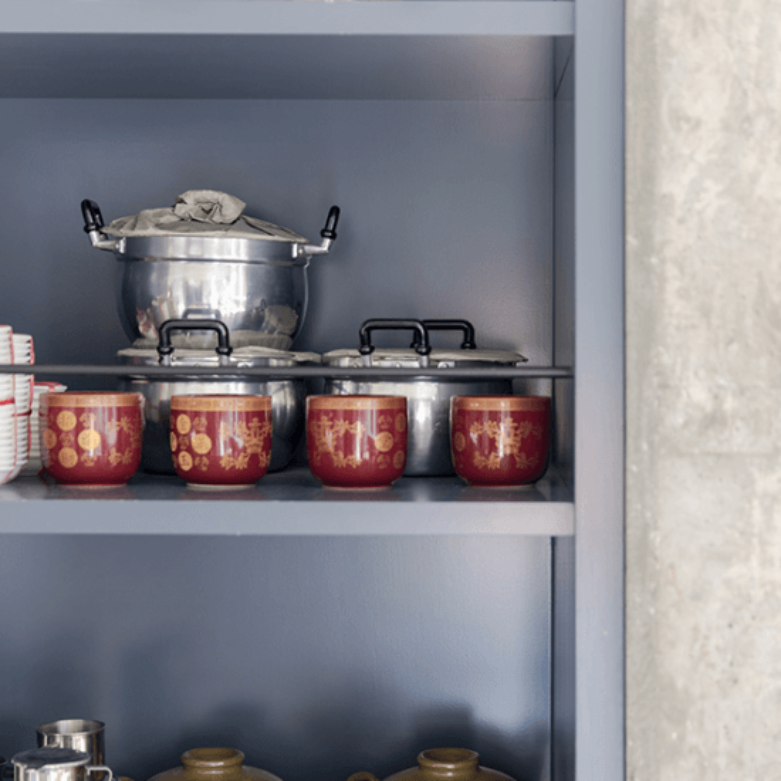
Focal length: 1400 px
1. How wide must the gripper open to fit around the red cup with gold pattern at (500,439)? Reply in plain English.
The real-world width of the red cup with gold pattern at (500,439) is close to 0.09m.
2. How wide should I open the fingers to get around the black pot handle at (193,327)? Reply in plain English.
The black pot handle at (193,327) has a width of 0.06m.
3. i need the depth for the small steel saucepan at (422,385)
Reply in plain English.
The distance between the lens and the small steel saucepan at (422,385) is 1.30m.
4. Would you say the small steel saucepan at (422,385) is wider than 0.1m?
Yep.
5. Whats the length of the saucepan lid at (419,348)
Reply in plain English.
The longest measurement of the saucepan lid at (419,348) is around 0.19m.
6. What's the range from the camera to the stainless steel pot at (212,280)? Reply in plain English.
The stainless steel pot at (212,280) lies at roughly 1.30m from the camera.
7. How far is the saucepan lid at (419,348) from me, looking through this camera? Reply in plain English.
The saucepan lid at (419,348) has a depth from the camera of 1.25m.
